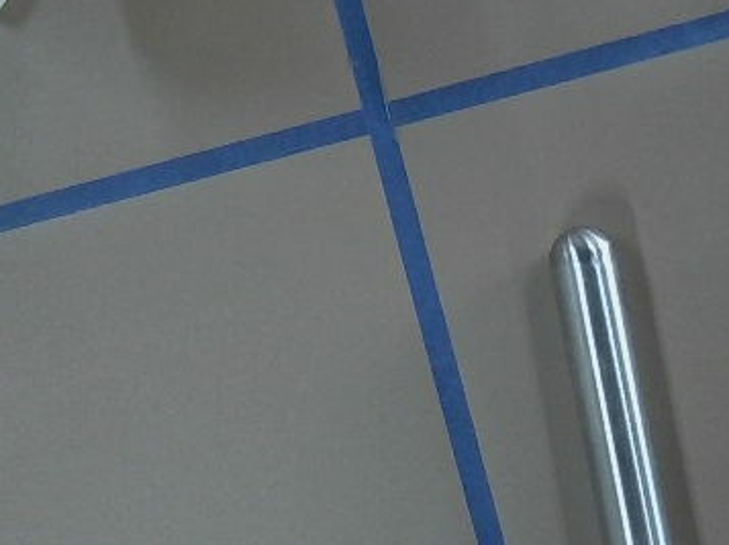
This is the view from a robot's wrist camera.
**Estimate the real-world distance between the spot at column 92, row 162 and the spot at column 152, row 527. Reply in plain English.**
Around 5.5 in.

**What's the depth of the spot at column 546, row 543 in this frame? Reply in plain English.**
14.0 in.

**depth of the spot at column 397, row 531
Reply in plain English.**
Depth: 14.2 in.

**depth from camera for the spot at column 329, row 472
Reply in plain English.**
Around 14.3 in.

